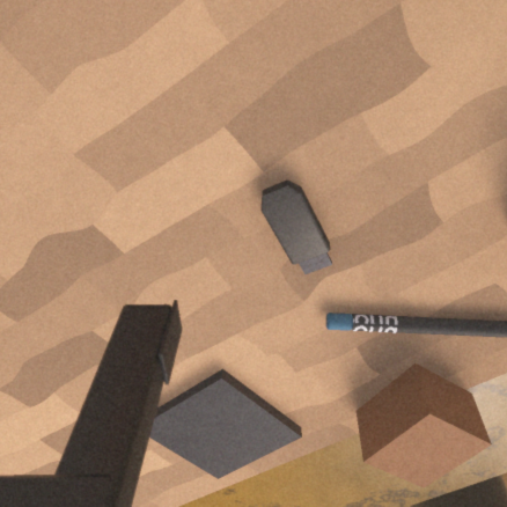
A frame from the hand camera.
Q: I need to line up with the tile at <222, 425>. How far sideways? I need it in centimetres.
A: left: 5.7
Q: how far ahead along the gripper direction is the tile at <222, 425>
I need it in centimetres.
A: 10.2
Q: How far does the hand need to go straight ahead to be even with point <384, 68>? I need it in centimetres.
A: 10.8
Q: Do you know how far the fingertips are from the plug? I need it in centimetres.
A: 10.9
